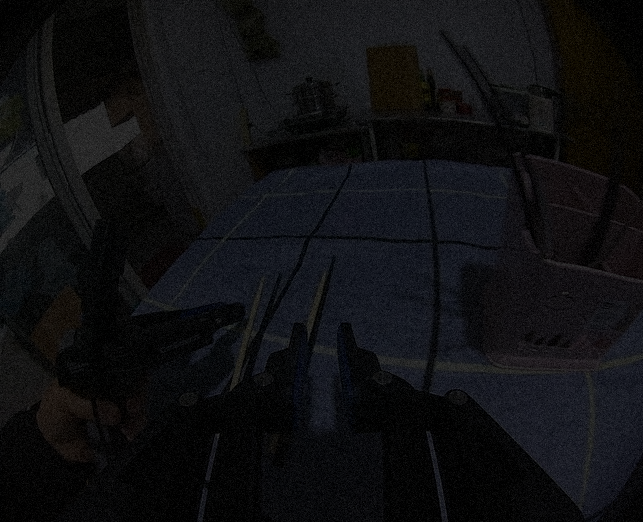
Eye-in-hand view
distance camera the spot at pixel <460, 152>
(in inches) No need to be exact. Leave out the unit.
46
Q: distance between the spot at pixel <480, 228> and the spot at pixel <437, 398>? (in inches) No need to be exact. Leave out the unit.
11
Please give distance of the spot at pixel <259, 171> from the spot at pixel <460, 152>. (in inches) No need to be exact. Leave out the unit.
48
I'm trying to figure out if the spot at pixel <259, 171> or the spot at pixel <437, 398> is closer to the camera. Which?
spot at pixel <437, 398>
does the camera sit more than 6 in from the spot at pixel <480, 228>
yep
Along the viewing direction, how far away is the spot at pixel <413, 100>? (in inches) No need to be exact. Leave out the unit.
43
